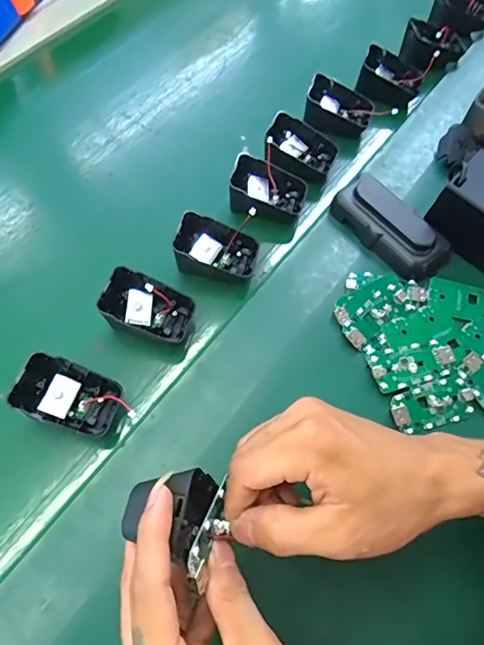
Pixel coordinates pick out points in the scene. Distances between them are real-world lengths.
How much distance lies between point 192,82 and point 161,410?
38.6cm

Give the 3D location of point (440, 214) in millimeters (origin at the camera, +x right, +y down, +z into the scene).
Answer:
(170, -93, 411)

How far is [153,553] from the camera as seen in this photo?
21.1cm

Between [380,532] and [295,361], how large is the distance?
15.6 centimetres

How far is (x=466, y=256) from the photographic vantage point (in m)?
0.421

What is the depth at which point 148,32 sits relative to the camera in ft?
2.435

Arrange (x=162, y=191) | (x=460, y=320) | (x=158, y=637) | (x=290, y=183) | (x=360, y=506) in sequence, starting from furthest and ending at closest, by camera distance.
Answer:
(x=162, y=191) → (x=290, y=183) → (x=460, y=320) → (x=360, y=506) → (x=158, y=637)

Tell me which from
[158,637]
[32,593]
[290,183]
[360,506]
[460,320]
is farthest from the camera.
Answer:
[290,183]

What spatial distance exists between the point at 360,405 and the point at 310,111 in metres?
0.298

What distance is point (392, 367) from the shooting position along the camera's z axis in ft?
1.200

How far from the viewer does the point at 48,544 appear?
30.4 centimetres

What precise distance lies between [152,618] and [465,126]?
0.480 metres

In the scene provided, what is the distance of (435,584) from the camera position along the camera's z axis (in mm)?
311

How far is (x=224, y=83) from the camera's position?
530mm

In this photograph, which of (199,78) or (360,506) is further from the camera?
(199,78)

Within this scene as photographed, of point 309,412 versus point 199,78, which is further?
point 199,78

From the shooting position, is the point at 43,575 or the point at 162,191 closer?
the point at 43,575

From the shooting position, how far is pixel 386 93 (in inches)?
20.12

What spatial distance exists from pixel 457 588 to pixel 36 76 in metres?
0.687

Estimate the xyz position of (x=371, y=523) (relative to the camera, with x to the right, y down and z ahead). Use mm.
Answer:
(62, 96, 230)

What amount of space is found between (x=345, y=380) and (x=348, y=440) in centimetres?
12.9

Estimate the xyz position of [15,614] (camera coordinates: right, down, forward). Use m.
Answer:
(-0.134, 0.172, 0.283)

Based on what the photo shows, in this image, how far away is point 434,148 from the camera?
483mm
